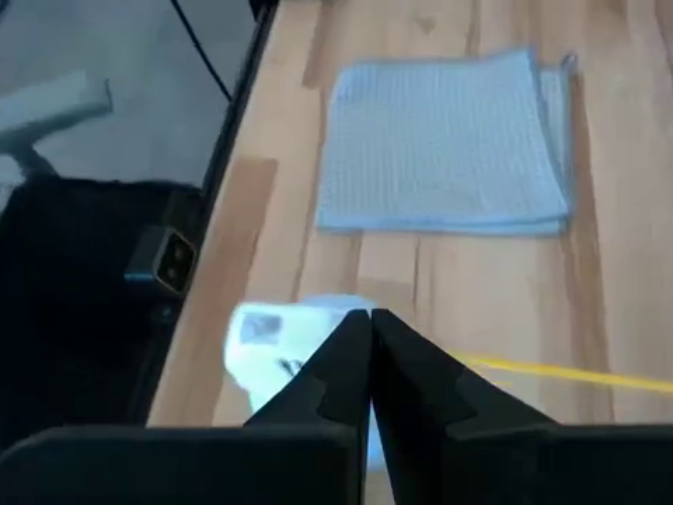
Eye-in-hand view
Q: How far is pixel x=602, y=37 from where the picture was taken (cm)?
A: I'd say 45.6 centimeters.
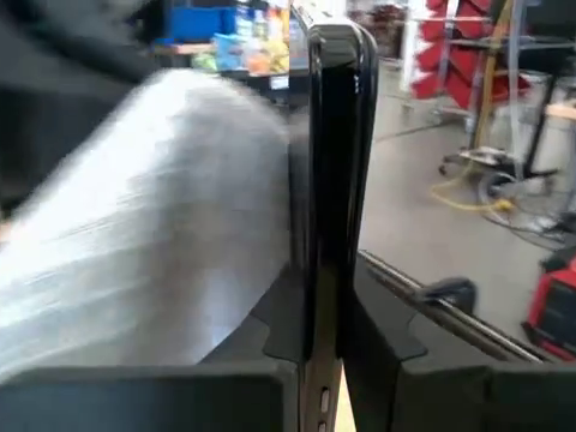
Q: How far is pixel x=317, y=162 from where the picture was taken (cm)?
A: I'd say 7.8 centimeters.
